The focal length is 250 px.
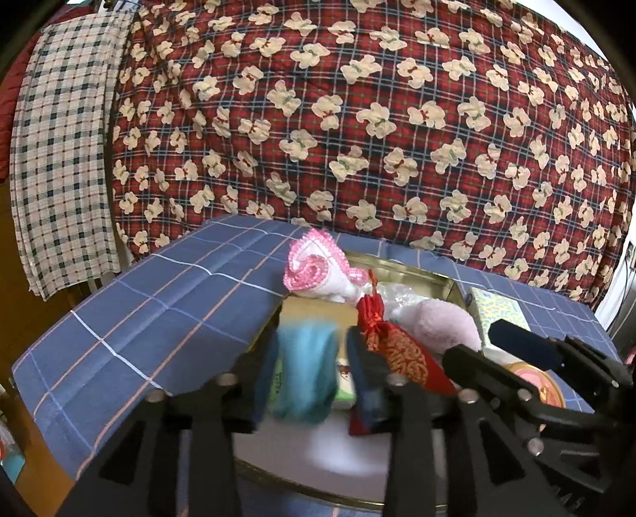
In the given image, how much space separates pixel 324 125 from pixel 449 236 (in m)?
0.35

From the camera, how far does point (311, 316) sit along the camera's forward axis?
18.7 cm

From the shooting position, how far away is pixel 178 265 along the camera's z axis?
0.33 m

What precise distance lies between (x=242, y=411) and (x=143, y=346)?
0.647 feet

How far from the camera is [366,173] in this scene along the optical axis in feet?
1.45

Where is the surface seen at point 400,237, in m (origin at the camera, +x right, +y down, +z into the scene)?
(0.194, -0.076, 0.500)

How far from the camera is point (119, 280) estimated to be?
277mm

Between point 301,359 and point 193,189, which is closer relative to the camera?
point 301,359

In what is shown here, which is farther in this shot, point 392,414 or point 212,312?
point 212,312

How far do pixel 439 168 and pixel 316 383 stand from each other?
0.46m

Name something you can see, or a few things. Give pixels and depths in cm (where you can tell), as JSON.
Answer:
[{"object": "blue cloth", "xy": [139, 311], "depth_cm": 23.5}, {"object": "checked towel", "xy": [59, 160]}, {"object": "round lid", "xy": [536, 382]}, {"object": "red plaid bear-print quilt", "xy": [358, 119], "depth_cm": 38.6}]

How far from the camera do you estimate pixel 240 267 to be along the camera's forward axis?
0.36m

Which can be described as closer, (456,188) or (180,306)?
(180,306)

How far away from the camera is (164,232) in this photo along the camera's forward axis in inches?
25.52

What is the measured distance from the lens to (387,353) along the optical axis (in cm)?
16.1

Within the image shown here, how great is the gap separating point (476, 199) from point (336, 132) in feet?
1.04

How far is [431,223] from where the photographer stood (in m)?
0.46

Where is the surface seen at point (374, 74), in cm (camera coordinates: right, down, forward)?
(11.9, -37.3, 33.3)
